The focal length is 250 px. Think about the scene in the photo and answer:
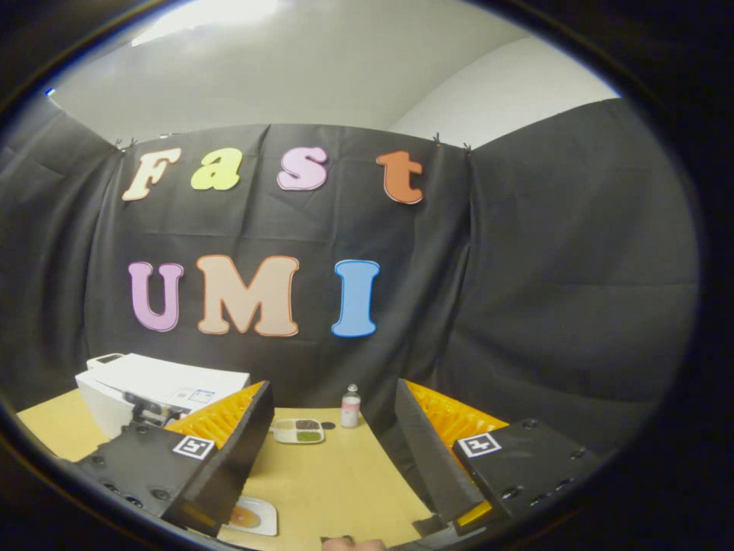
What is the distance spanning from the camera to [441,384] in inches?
36.31

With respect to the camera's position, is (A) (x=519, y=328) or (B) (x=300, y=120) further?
(B) (x=300, y=120)

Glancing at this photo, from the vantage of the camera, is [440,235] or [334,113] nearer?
[440,235]

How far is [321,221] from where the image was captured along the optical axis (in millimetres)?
833

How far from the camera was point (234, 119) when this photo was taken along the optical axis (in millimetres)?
1549

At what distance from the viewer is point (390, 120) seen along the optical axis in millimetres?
2056

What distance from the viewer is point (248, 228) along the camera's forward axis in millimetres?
773

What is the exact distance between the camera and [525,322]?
2.108ft

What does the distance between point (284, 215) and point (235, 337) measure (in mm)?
519

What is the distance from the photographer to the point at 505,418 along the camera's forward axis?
583 mm

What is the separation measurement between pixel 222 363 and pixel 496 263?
1062 mm

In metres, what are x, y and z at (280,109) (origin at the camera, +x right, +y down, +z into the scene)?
(-0.695, -1.675, 1.600)

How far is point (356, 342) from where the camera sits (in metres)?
0.858

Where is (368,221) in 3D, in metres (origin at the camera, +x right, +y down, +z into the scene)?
(0.010, -0.221, 0.871)

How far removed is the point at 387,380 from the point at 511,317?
1.787 feet

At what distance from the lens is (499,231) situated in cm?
80.1

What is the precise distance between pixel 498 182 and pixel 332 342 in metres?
0.937

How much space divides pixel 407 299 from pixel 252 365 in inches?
24.41

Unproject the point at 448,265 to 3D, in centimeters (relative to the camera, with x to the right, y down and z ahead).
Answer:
(32.3, -4.7, 93.7)

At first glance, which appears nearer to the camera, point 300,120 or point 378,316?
point 378,316

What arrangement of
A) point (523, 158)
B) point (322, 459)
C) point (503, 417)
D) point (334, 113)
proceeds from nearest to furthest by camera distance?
point (322, 459) → point (503, 417) → point (523, 158) → point (334, 113)

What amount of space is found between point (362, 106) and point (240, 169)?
1.732 m

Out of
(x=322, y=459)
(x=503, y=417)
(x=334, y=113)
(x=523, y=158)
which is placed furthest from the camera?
(x=334, y=113)
